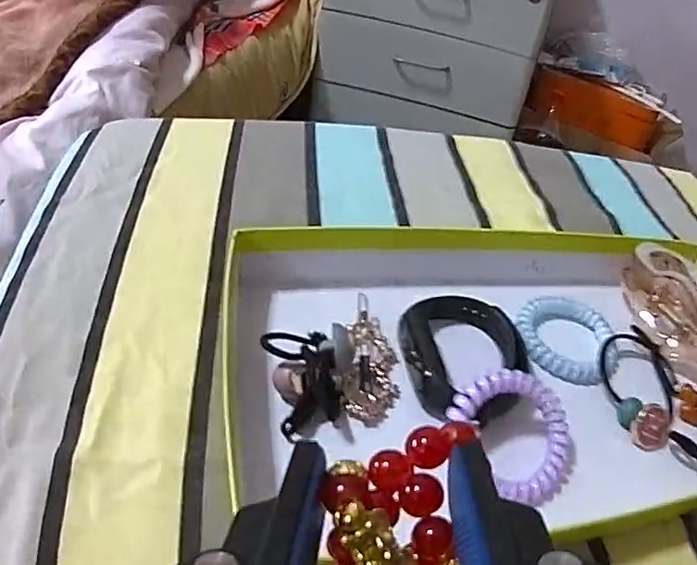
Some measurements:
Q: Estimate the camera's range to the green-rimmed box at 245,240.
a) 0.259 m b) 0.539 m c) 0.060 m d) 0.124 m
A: a
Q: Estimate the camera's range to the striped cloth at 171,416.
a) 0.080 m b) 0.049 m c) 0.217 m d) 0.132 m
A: c
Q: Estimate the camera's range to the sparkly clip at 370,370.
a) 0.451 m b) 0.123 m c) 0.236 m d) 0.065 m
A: c
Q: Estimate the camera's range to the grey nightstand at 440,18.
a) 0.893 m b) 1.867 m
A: a
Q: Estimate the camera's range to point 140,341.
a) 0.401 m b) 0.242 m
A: b
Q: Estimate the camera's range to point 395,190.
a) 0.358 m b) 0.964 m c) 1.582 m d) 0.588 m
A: a
